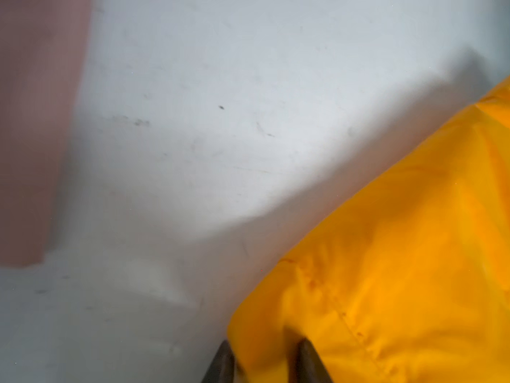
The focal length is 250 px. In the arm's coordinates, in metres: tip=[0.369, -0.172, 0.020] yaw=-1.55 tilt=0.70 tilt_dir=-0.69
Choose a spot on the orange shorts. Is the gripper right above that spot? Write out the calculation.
Orange shorts: at (445, 282)
Spot straight below the gripper: (261, 354)
Offset right in the picture: about 0.075 m
Offset up in the picture: about 0.022 m
Picture right, in the arm's axes = (cos(yaw), sin(yaw)) = (cos(-1.55), sin(-1.55)) = (0.021, -1.000)
Picture up, in the arm's axes = (-sin(yaw), cos(yaw)) = (1.000, 0.021)
Move = offset right * picture right + offset up * picture up = 0.075 * (0.021, -1.000) + 0.022 * (1.000, 0.021) = (0.024, -0.075) m
Goal = tip + move = (0.369, -0.172) + (0.024, -0.075) = (0.393, -0.247) m
Length of the move = sqrt(0.024^2 + (-0.075)^2) = 0.079 m
Lined up (within 0.02 m)? 0.079 >= 0.02, so no
